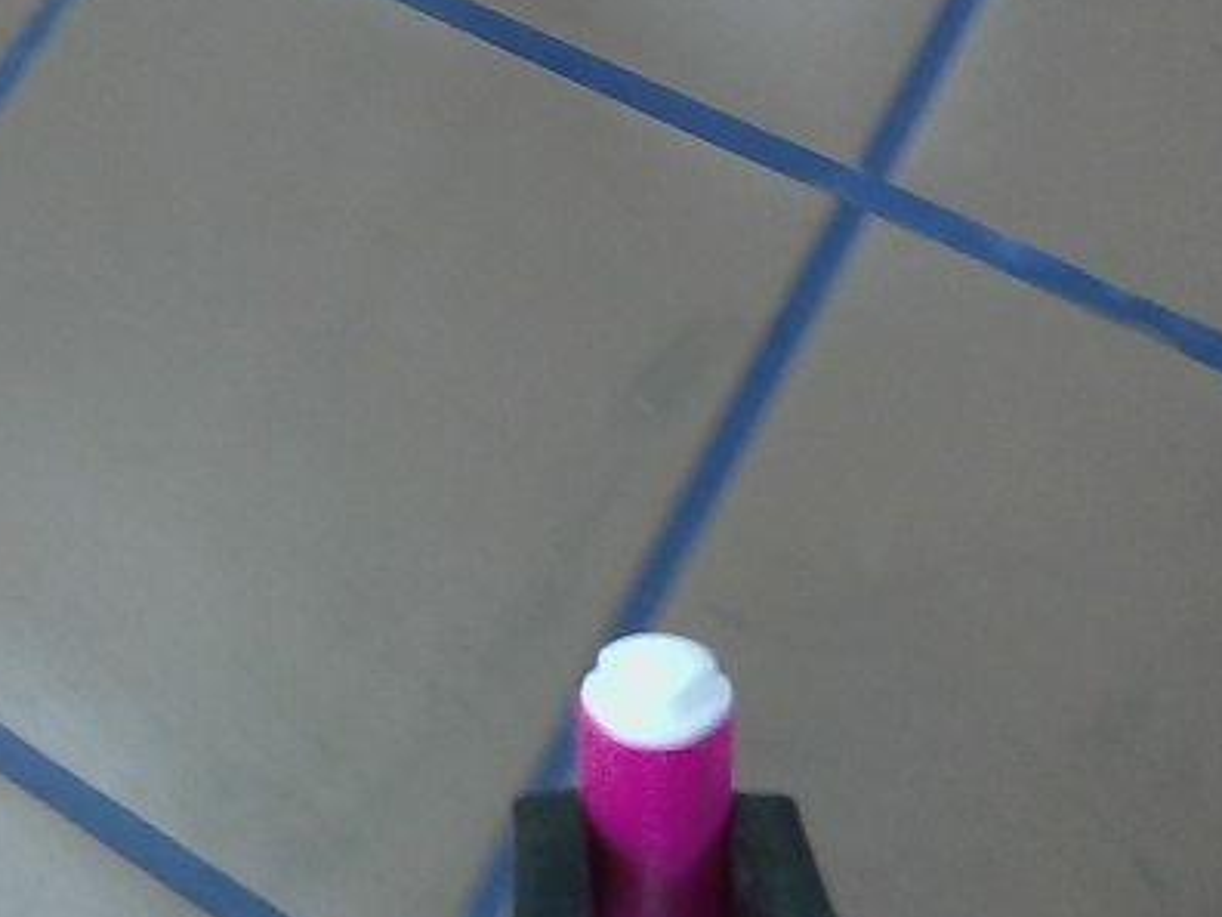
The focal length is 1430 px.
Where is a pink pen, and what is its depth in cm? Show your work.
Pixel: (655, 699)
Opposite edges: (594, 873), (726, 873)
Apparent span = 726 - 594 = 132 px
True span ≈ 1.4 cm
Depth = focal length × true span / apparent span = 1430 × 1.4 / 132 = 15.2 cm
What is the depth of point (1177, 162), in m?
0.37
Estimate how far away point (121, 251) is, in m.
0.41
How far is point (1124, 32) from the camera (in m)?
0.39
